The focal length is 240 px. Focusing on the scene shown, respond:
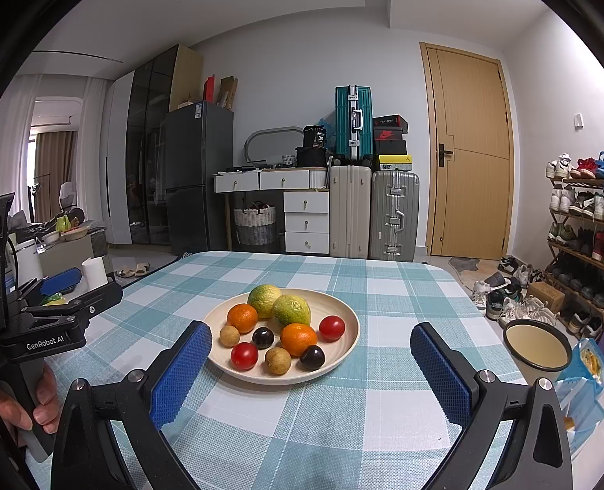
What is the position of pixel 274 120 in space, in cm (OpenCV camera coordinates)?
(-34.9, -154.4, 269.0)

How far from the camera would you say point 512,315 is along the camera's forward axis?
101.0 centimetres

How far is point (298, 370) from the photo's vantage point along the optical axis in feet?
0.885

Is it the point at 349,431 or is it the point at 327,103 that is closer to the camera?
the point at 349,431

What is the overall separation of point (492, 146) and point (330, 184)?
91.53 inches

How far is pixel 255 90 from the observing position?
265.9cm

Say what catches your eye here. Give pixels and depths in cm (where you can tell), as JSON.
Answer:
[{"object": "cream plate", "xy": [347, 320], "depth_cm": 35.3}, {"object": "teal checked tablecloth", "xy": [379, 395], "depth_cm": 22.4}, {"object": "snack bag", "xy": [587, 364]}, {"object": "trash bin", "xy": [536, 350]}]

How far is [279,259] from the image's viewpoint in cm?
73.7

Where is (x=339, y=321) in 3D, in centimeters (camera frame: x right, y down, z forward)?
(5.2, 10.8, 32.6)

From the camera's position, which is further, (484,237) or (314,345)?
(484,237)

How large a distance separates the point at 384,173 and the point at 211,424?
194.4 cm

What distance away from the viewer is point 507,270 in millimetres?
2008

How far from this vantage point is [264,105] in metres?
2.678

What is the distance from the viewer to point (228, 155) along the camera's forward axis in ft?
9.277

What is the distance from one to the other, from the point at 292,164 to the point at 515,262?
275.8 cm

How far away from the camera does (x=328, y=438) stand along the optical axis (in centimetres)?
17.3

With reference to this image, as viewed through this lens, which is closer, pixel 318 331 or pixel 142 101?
pixel 318 331

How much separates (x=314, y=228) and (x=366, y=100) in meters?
1.236
